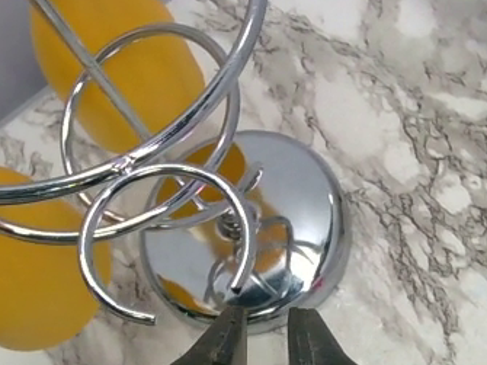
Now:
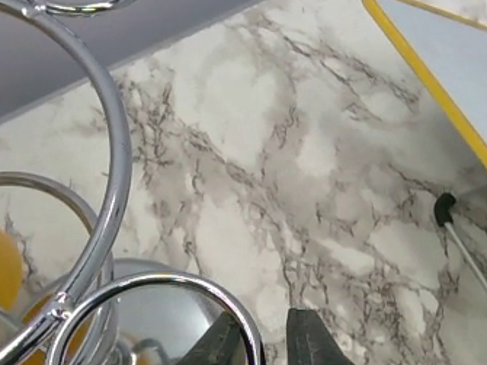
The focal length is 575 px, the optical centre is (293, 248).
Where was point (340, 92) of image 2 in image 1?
out of view
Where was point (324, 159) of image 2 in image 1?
[423, 19]
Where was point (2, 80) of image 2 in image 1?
hidden
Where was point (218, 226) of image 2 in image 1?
[334, 98]
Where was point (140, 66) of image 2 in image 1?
out of view
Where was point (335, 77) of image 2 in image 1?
out of view
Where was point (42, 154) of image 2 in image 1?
hidden
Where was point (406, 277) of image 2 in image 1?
out of view
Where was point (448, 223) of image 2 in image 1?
out of view
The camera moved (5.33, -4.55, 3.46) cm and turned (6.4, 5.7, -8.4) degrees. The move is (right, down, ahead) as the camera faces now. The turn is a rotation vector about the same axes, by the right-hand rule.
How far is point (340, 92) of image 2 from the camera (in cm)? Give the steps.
Same point in image 1: out of view, so can't triangulate
Estimated depth ≈ 45.9 cm
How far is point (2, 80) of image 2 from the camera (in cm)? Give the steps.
Same point in image 1: hidden, so can't triangulate
Estimated depth ≈ 46.6 cm
